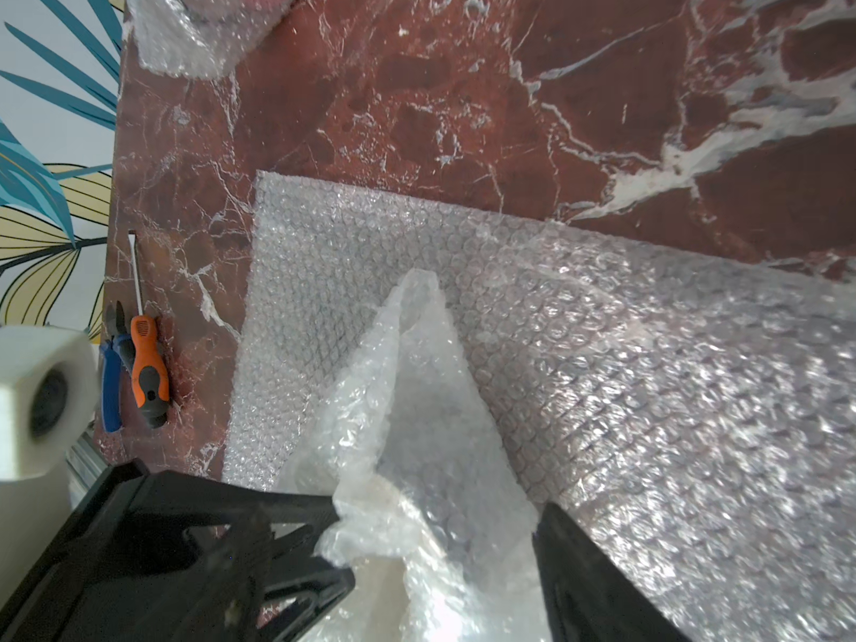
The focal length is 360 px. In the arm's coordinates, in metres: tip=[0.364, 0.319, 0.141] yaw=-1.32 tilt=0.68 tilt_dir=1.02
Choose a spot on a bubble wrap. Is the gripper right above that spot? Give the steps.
Bubble wrap: at (700, 393)
Spot straight below the gripper: (511, 415)
Gap right in the picture ~ 0.083 m
Gap up in the picture ~ 0.020 m
Picture right, in the arm's axes = (cos(yaw), sin(yaw)) = (cos(-1.32), sin(-1.32)) = (0.248, -0.969)
Picture up, in the arm's axes = (-sin(yaw), cos(yaw)) = (0.969, 0.248)
Move = gap right * picture right + gap up * picture up = 0.083 * (0.248, -0.969) + 0.020 * (0.969, 0.248) = (0.040, -0.075) m
Target = tip + move = (0.364, 0.319) + (0.040, -0.075) = (0.404, 0.244) m
Length of the move = sqrt(0.040**2 + (-0.075)**2) = 0.085 m
Lined up (within 0.02 m)? 0.085 >= 0.02, so no
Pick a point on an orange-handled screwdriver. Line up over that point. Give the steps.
Orange-handled screwdriver: at (150, 384)
Spot straight below the gripper: (511, 415)
Gap right in the picture ~ -0.359 m
Gap up in the picture ~ -0.013 m (measured in the arm's xy plane; from this camera angle, the point appears above the landing spot)
Picture right, in the arm's axes = (cos(yaw), sin(yaw)) = (cos(-1.32), sin(-1.32)) = (0.248, -0.969)
Picture up, in the arm's axes = (-sin(yaw), cos(yaw)) = (0.969, 0.248)
Move = gap right * picture right + gap up * picture up = -0.359 * (0.248, -0.969) + (-0.013) * (0.969, 0.248) = (-0.102, 0.345) m
Target = tip + move = (0.364, 0.319) + (-0.102, 0.345) = (0.262, 0.664) m
Length of the move = sqrt((-0.102)**2 + 0.345**2) = 0.360 m
Lined up to begin with (within 0.02 m)? 0.360 >= 0.02, so no
